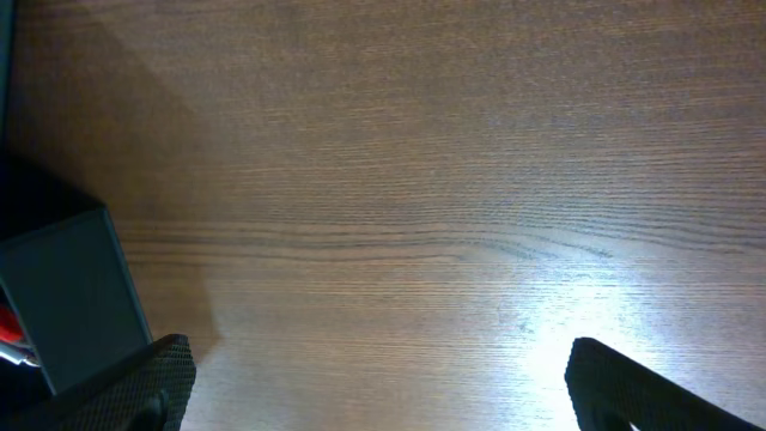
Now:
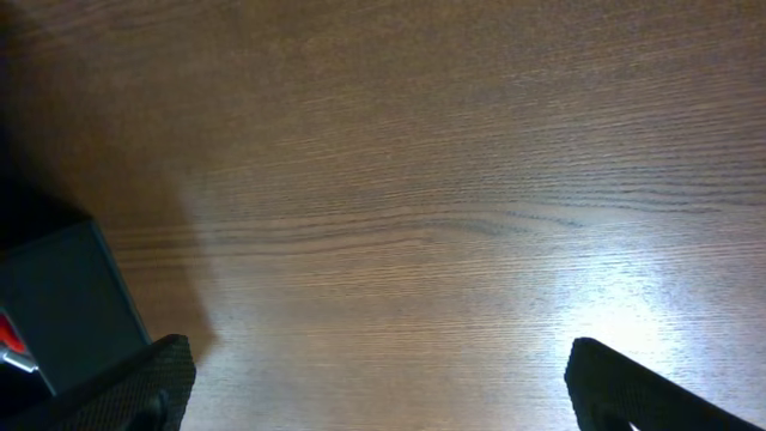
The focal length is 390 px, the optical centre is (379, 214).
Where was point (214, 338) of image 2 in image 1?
[221, 340]
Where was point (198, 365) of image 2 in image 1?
[199, 367]
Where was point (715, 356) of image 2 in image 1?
[720, 388]
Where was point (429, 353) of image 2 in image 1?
[444, 369]
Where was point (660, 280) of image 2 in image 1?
[678, 314]
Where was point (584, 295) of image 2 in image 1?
[604, 322]
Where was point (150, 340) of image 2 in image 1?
[151, 338]
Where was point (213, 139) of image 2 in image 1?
[251, 136]
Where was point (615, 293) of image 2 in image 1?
[634, 323]
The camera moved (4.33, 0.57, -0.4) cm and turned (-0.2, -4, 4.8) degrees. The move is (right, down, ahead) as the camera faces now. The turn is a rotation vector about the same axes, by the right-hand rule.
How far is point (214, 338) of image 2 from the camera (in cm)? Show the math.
Match in image 1: (221, 340)
Lens distortion: small
Without the rotation = (221, 340) rotated by (0.2, 4, -4.8) degrees = (263, 347)
Shift in x = 263 - 214 = 49 px
Pixels from centre = 263 - 379 = -116 px
Depth = (focal length · move right - pixels from centre · move ahead) / shift = (390 · 4.33 - (-116) · (-0.4)) / 49 = (1688.7 - 46.4) / 49 = 1642.3 / 49 = 33.5 cm
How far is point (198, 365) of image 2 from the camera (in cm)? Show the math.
Match in image 1: (199, 367)
Lens distortion: small
Without the rotation = (199, 367) rotated by (0.2, 4, -4.8) degrees = (244, 374)
Shift in x = 244 - 198 = 46 px
Pixels from centre = 244 - 379 = -135 px
Depth = (focal length · move right - pixels from centre · move ahead) / shift = (390 · 4.33 - (-135) · (-0.4)) / 46 = (1688.7 - 54) / 46 = 1634.7 / 46 = 35.5 cm
